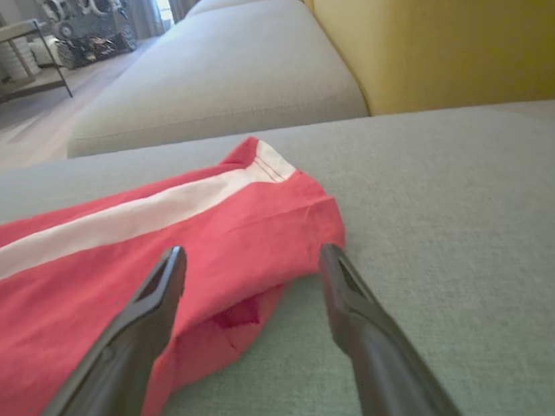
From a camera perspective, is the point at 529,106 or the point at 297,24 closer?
the point at 529,106

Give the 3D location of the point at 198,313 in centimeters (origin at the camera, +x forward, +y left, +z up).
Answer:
(14.0, 3.5, -4.6)

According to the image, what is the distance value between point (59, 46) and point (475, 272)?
11.729 ft

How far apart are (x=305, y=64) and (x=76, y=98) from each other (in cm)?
199.1

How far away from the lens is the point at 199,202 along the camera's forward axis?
0.233 meters

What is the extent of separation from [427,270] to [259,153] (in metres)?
0.148

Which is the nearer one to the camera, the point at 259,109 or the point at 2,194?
the point at 2,194

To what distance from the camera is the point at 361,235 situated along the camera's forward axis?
218 mm

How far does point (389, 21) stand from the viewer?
481 millimetres

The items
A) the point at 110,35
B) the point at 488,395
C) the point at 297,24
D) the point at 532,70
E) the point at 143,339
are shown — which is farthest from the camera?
the point at 110,35

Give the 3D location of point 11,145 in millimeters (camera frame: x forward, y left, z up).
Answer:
(1549, 1337, 319)

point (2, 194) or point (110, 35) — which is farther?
point (110, 35)

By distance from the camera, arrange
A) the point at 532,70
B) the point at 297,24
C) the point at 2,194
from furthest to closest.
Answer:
the point at 297,24 > the point at 532,70 > the point at 2,194

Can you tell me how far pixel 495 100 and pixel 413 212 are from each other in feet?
1.237

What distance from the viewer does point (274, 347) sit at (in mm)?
165

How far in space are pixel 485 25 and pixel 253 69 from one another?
0.364 metres

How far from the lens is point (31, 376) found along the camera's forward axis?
13.4cm

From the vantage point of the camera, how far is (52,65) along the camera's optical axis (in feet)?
9.755

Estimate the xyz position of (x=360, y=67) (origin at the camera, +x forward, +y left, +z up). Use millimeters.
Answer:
(625, -148, 251)

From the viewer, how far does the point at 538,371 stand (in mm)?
147

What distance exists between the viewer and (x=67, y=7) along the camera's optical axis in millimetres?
2861

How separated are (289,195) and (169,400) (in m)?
0.134

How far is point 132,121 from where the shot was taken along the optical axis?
575 mm
